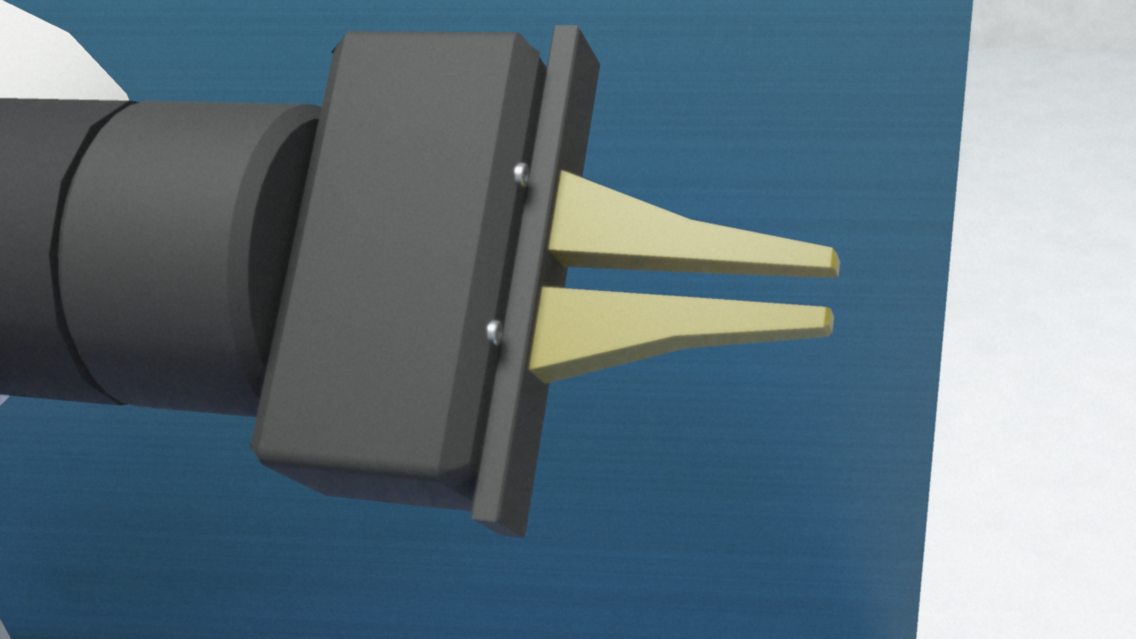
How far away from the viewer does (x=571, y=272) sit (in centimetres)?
64.7

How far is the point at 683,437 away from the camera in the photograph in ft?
2.233

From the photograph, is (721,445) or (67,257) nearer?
(67,257)

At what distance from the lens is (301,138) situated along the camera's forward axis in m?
0.338

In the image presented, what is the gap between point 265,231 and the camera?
1.069 feet

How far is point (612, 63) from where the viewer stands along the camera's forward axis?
23.61 inches

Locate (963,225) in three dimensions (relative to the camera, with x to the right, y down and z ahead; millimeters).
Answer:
(615, -146, 2473)

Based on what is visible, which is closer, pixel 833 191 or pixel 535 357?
pixel 535 357

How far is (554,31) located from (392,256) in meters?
0.061

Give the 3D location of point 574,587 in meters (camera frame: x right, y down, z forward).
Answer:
(0.003, 0.123, 0.729)

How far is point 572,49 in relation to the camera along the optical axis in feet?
1.110

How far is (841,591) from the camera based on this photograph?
712 mm

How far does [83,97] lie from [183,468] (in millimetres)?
352

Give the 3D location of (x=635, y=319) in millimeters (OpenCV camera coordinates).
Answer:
(14, 0, 320)

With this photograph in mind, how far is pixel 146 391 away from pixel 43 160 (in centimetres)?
5.4

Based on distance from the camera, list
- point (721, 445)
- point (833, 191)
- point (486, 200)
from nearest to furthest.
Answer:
point (486, 200) → point (833, 191) → point (721, 445)

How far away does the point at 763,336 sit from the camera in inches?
12.47

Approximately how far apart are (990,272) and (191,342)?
2.134m

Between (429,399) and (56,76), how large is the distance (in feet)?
0.482

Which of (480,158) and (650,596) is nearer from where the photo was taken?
(480,158)

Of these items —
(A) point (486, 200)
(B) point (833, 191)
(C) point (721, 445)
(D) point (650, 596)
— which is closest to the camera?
(A) point (486, 200)

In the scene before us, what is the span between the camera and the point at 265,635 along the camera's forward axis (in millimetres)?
766

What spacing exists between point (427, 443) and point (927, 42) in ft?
1.112
